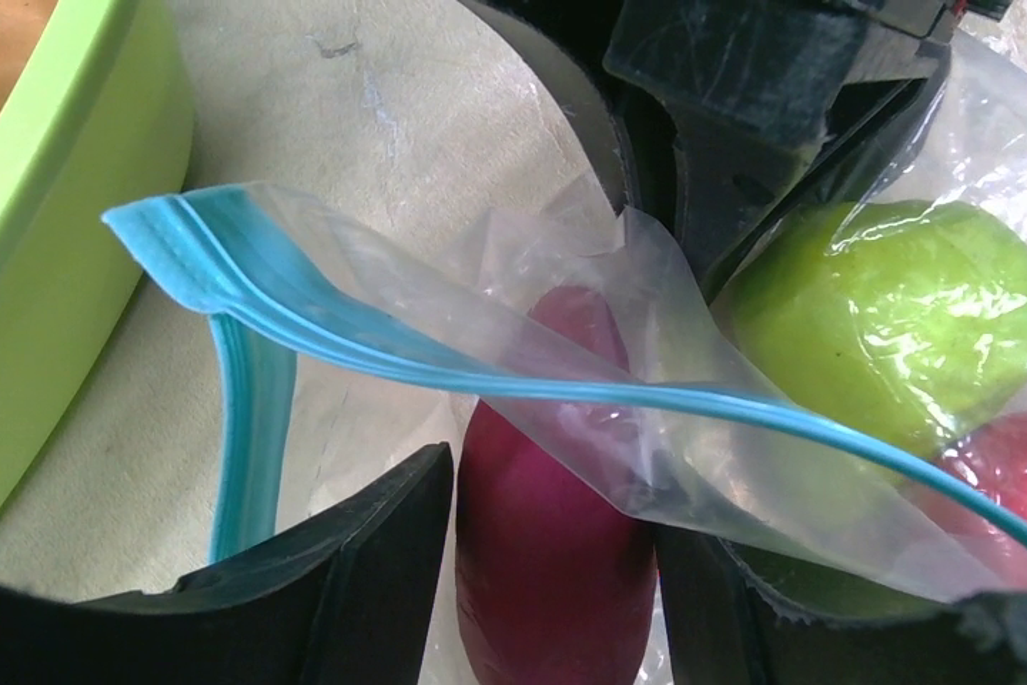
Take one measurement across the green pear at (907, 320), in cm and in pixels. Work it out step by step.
Actual size: about 6.4 cm
Endpoints: (795, 214), (1000, 408)
Apparent size = sqrt((1000 - 795)^2 + (408 - 214)^2) = 282 px
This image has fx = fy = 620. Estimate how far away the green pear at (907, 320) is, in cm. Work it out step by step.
Depth = focal length * actual size / apparent size = 620 * 6.4 / 282 = 14.1 cm
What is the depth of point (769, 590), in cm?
6.4
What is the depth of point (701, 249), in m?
0.128
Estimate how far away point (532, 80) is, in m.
0.202
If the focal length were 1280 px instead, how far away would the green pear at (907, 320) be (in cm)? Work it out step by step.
Depth = focal length * actual size / apparent size = 1280 * 6.4 / 282 = 29.0 cm
